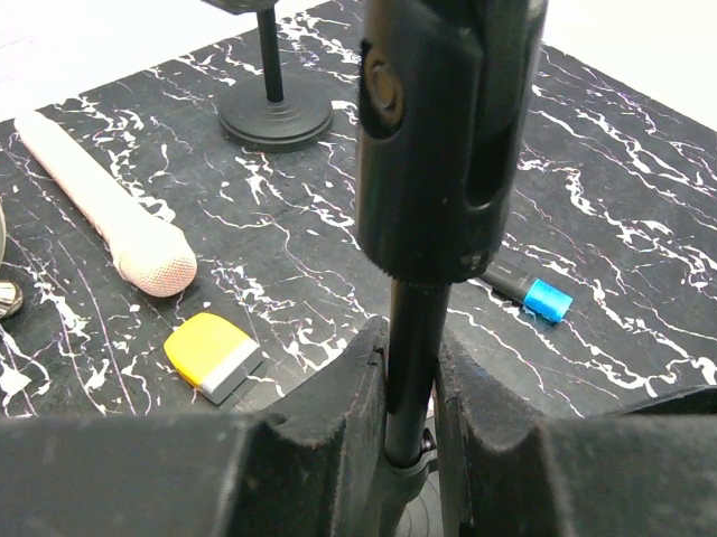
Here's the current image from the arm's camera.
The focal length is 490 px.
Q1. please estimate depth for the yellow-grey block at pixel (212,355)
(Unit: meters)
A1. 0.306 m

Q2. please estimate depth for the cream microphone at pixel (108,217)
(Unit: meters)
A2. 0.344 m

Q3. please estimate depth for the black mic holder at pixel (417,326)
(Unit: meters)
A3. 0.100 m

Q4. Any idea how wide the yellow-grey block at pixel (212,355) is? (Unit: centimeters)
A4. 5.5 cm

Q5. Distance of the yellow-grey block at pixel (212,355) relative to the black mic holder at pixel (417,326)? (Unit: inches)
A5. 9.8 in

